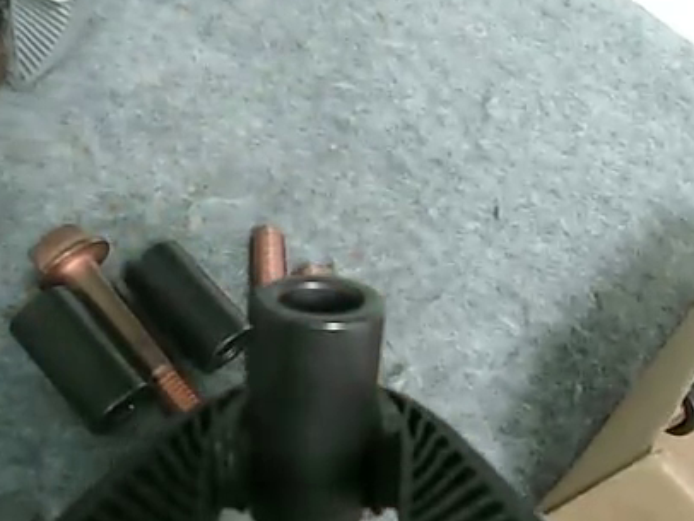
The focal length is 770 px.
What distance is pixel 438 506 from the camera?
9.8cm

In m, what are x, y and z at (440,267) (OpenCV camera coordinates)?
(0.030, 0.002, 0.249)

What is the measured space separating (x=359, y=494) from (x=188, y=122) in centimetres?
16.0

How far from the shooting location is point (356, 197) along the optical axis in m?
0.255

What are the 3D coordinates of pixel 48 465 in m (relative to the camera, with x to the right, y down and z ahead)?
(-0.066, 0.046, 0.173)

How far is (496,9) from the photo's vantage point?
0.357 metres

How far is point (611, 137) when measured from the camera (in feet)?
1.080

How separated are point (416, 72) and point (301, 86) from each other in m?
0.054

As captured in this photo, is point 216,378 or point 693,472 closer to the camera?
point 216,378

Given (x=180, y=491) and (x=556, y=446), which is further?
(x=556, y=446)

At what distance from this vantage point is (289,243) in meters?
0.233

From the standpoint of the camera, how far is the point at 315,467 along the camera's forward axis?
0.372 ft

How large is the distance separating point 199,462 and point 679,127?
12.42 inches

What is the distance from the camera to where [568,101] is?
0.334 m

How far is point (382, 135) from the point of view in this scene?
27.7cm

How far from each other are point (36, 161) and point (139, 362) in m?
0.073

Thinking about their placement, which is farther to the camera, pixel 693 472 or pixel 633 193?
pixel 633 193
